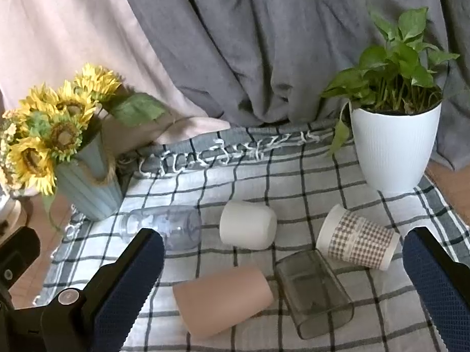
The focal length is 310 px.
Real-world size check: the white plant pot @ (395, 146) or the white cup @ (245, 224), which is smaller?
white cup
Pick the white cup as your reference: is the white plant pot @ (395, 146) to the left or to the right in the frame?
right
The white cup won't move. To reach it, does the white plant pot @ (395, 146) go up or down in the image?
down
